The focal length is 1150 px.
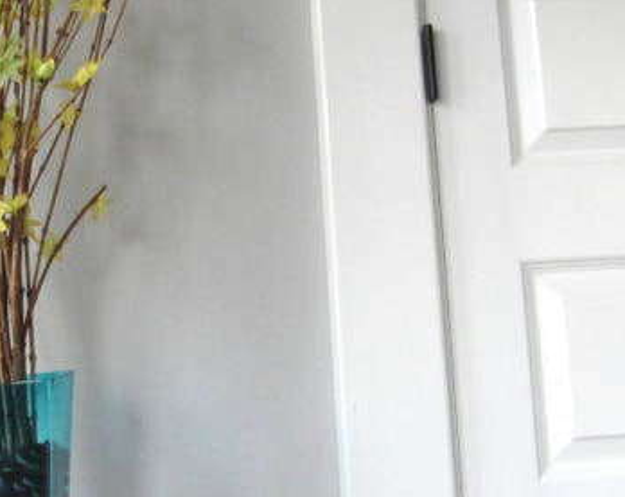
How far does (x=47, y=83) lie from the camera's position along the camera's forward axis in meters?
1.26

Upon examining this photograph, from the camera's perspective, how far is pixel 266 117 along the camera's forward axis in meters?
1.39

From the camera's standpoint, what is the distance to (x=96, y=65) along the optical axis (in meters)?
1.25

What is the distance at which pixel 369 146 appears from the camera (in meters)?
1.36

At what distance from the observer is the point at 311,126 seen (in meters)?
1.39

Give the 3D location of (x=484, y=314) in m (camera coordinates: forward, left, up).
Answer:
(1.38, -0.21, -0.08)

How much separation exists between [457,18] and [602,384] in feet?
1.57

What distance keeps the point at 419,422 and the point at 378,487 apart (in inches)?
3.4

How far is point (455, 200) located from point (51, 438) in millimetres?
535

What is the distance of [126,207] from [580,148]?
21.9 inches

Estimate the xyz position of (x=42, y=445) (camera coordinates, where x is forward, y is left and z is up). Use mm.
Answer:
(1192, 267, -195)

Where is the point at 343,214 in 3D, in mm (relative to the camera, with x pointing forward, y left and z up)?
(1348, -37, 40)

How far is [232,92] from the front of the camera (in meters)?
1.40

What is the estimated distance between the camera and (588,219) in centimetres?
140

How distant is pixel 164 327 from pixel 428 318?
1.01 ft

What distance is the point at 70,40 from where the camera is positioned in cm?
135

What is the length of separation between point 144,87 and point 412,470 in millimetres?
550

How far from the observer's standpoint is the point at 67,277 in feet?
4.50
